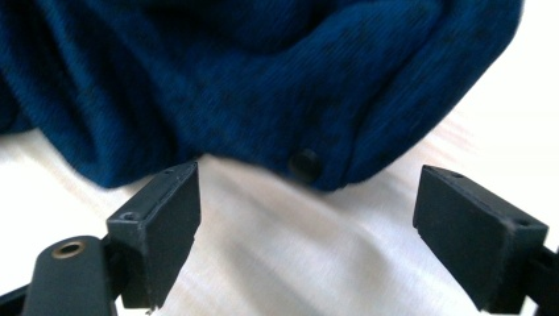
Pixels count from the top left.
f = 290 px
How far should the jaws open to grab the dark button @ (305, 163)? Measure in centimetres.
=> 1.2 cm
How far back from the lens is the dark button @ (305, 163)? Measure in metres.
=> 0.102 m
